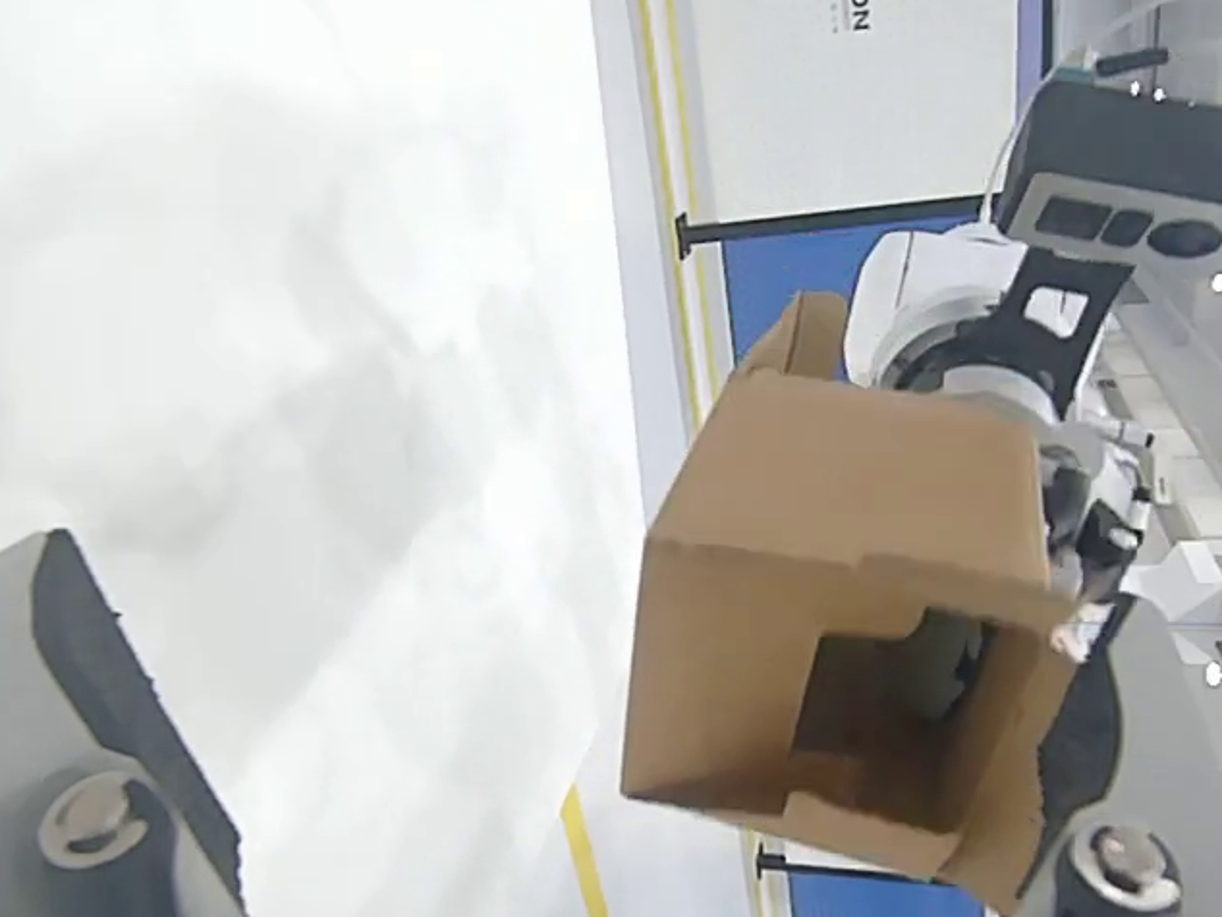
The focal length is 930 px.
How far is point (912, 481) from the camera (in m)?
0.207
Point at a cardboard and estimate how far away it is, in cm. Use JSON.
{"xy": [831, 512], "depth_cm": 19.4}
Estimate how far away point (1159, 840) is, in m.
0.086
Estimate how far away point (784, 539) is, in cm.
18.6
